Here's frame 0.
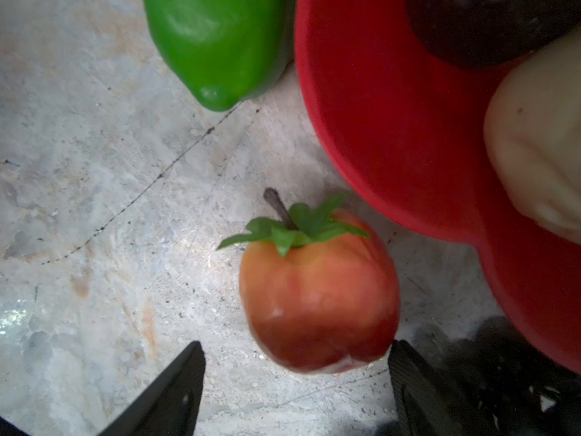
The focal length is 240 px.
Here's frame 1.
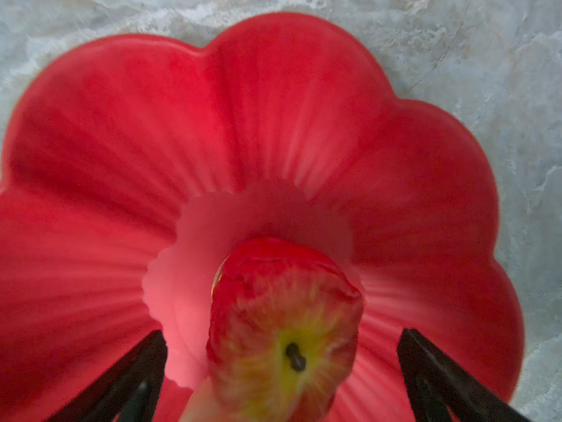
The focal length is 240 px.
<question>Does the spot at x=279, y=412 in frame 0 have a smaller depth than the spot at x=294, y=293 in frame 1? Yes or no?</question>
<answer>No.</answer>
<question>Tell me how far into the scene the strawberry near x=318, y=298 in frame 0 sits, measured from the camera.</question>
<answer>7.7 cm.</answer>
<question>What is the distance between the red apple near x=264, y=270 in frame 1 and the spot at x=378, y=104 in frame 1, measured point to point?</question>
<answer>9.0 cm.</answer>
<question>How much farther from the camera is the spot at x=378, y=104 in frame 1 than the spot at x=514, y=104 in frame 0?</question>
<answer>3.7 cm.</answer>
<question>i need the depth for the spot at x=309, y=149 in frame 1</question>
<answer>13.7 cm.</answer>
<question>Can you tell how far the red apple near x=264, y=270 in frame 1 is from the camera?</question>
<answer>8.9 cm.</answer>
